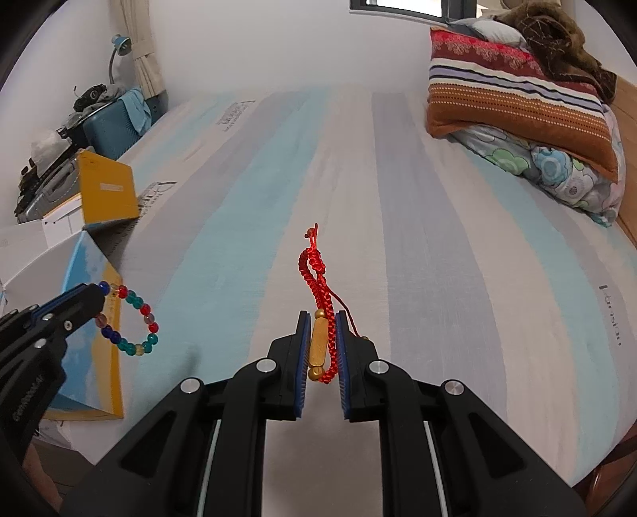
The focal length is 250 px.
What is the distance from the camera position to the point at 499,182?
50.3 cm

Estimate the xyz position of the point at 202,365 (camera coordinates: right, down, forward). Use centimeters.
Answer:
(-13.6, 11.8, 23.0)

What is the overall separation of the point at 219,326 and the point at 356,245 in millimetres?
211

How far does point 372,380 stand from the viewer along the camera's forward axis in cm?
7.3

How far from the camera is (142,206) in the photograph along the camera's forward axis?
444 mm

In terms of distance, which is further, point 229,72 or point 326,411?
point 229,72

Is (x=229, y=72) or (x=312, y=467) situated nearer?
(x=312, y=467)

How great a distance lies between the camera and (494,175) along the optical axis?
1.726 ft

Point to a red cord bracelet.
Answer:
(321,338)

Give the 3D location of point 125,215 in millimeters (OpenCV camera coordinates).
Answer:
(-387, -85, 353)

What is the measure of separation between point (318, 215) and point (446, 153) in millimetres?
462

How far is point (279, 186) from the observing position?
1.496ft

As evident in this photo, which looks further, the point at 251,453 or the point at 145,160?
the point at 145,160

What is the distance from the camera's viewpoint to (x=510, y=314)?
258 mm

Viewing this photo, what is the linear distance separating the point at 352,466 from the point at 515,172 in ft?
2.658

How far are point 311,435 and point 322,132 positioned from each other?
0.697 m

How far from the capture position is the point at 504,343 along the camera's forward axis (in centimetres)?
23.4

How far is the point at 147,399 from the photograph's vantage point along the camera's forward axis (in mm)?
193
